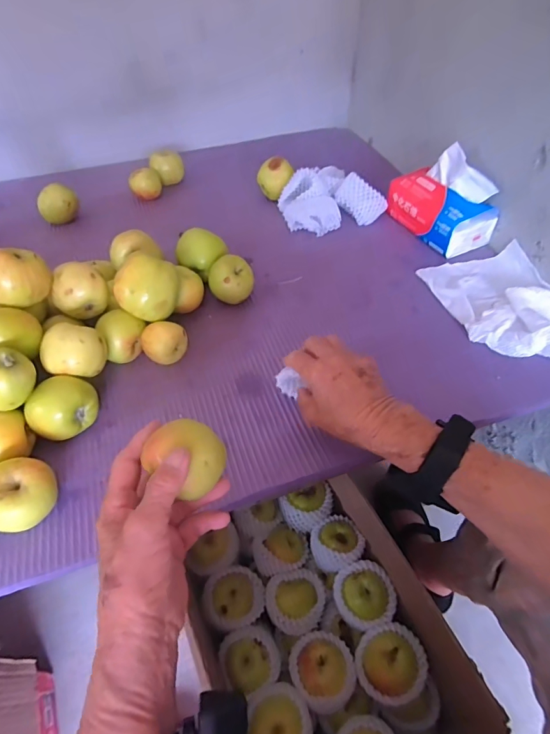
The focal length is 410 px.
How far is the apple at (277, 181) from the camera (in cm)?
73.3
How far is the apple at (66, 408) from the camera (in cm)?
43.5
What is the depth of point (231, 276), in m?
0.535
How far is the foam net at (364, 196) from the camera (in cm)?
69.3
